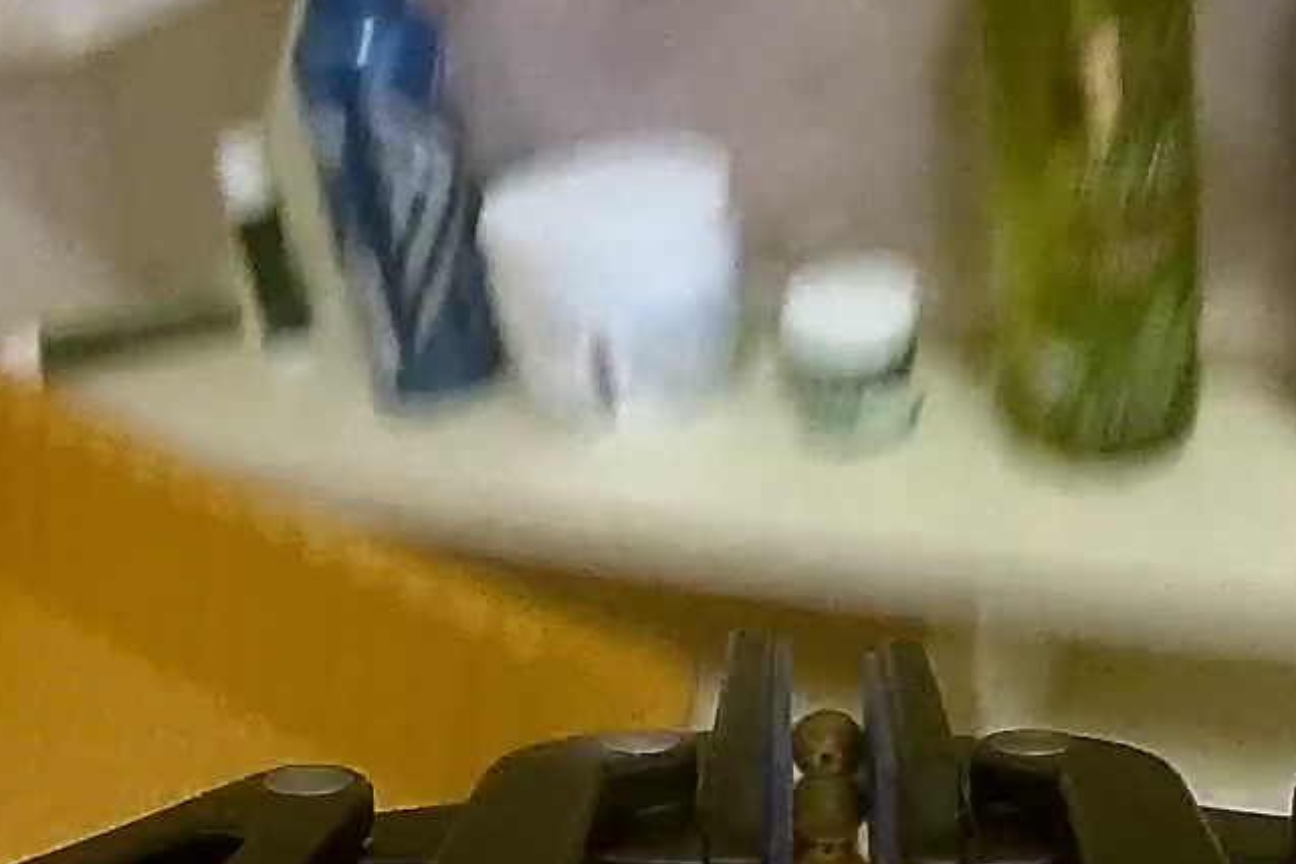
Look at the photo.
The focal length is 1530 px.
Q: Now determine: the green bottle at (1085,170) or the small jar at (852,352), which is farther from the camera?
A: The small jar, it's more distant.
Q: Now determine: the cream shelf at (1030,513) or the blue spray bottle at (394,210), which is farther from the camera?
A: The blue spray bottle, it's more distant.
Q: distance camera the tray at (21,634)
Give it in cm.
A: Its depth is about 40.9 centimeters.
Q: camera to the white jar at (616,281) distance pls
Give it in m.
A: 0.357 meters from the camera.
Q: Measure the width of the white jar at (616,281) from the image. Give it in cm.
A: About 6.1 centimeters, judging by the image.
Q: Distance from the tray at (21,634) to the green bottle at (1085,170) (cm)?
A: Estimated: 33.5 centimeters.
